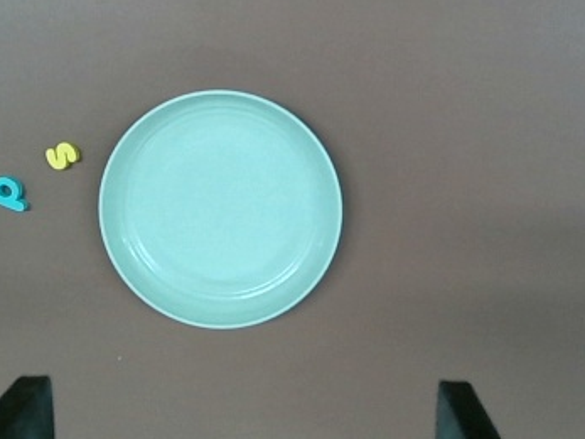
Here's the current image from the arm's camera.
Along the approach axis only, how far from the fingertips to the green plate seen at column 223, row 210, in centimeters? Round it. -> 39
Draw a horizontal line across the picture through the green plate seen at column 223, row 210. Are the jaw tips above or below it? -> below
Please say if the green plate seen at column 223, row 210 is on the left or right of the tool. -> left
